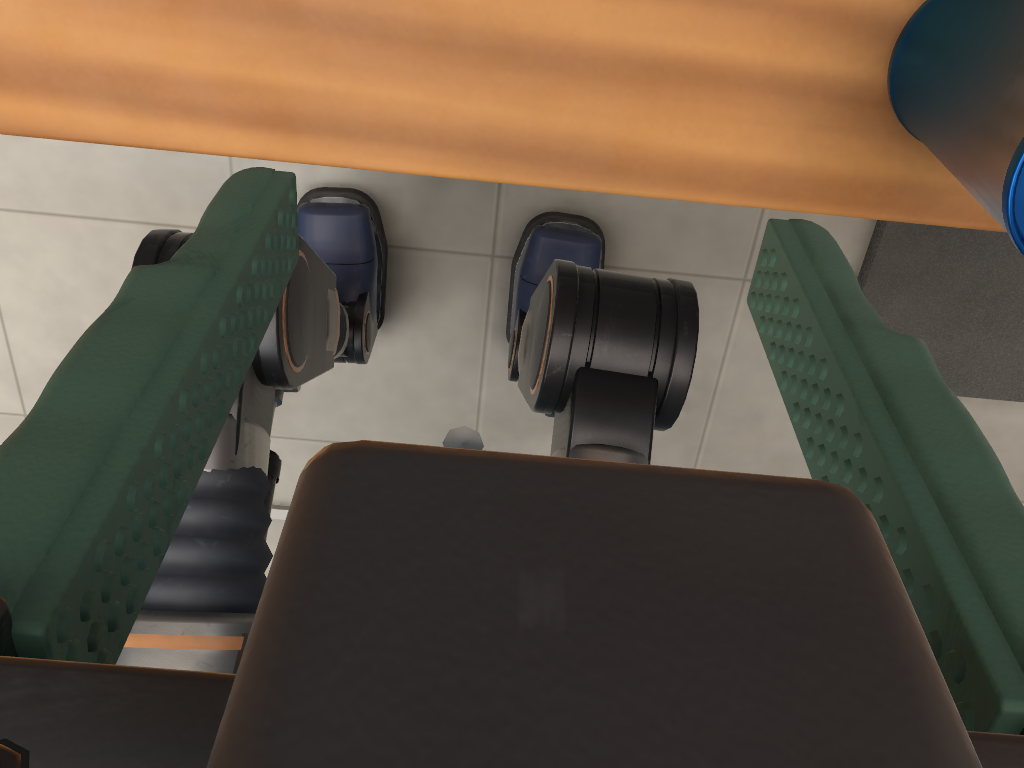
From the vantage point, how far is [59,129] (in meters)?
0.269

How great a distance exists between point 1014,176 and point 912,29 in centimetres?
7.6

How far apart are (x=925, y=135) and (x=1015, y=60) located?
1.49 inches

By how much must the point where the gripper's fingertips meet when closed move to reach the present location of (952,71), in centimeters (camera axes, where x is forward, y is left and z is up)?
(5.3, -9.9, 4.7)

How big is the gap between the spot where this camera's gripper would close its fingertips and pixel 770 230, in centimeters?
4.1

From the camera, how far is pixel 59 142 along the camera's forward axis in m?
1.043

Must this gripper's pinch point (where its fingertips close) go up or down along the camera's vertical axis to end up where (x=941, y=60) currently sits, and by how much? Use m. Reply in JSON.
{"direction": "up", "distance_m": 0.051}

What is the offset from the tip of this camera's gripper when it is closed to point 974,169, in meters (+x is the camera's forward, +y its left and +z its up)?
(0.040, -0.098, 0.021)

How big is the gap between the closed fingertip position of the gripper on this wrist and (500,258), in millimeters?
954

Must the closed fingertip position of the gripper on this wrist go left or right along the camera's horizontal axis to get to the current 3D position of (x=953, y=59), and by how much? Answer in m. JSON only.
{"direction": "right", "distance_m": 0.100}

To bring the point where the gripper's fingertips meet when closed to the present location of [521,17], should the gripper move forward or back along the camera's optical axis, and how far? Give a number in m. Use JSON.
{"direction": "forward", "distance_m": 0.082}

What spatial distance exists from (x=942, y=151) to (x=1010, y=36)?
0.095 ft

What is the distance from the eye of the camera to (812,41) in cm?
25.1

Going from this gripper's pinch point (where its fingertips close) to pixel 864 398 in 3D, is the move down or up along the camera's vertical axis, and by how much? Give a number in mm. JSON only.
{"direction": "down", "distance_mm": 27}

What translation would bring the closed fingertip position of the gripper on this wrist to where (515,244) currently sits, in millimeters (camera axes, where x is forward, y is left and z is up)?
(935, -1, 137)

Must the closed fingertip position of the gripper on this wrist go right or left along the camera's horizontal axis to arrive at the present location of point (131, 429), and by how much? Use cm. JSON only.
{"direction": "left", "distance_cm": 4.3}

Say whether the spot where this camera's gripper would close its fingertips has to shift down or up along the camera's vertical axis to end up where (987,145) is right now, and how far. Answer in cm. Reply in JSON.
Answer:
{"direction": "up", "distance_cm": 2.5}

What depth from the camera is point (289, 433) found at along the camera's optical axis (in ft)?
4.156

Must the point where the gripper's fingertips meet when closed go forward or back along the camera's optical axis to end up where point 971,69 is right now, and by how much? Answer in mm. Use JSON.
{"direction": "forward", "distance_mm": 46}

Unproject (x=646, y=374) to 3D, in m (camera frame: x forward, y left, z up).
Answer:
(0.651, -0.092, 0.007)
